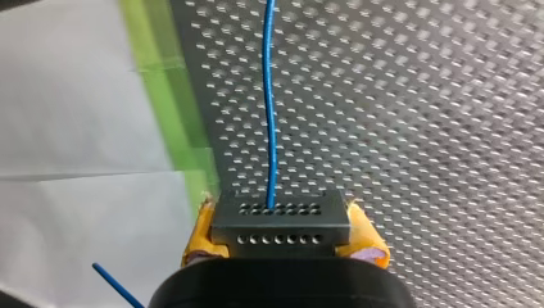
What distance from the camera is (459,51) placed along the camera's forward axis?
14.19 inches

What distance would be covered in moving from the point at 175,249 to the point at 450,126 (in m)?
0.369

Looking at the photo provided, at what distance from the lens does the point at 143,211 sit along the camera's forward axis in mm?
495

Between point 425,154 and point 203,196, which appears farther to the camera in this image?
point 203,196

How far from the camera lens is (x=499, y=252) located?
1.500 ft

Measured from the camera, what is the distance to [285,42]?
375 millimetres

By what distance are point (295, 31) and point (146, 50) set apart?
15.3 cm

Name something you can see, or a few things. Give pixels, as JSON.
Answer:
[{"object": "blue cable", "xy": [270, 116]}, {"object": "dark connector", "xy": [280, 225]}]

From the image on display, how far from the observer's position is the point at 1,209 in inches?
20.76

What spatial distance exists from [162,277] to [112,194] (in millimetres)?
146

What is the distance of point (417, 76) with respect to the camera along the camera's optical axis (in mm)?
375

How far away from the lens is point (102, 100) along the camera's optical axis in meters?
0.428

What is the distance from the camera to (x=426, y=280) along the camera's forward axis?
49.0 cm

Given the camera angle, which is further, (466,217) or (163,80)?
(466,217)

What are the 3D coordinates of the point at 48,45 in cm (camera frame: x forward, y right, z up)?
(40.9, -23.8, 12.6)

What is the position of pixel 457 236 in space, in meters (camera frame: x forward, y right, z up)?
(0.454, 0.215, -0.084)

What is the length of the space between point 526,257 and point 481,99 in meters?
0.211

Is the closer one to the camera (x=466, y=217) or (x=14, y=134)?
(x=466, y=217)
